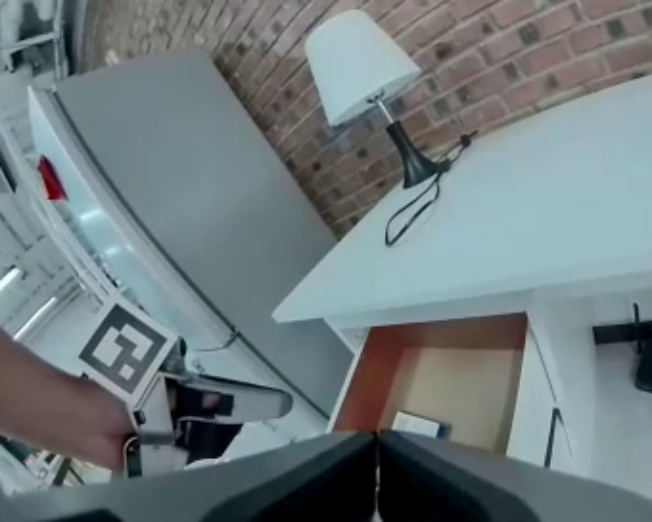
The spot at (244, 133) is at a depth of 93.1 centimeters.
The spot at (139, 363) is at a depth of 19.6 centimeters.
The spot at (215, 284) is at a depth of 76.4 centimeters.
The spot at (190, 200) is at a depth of 77.5 centimeters.
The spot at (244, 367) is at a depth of 76.2 centimeters.
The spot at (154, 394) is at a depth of 19.4 centimeters.
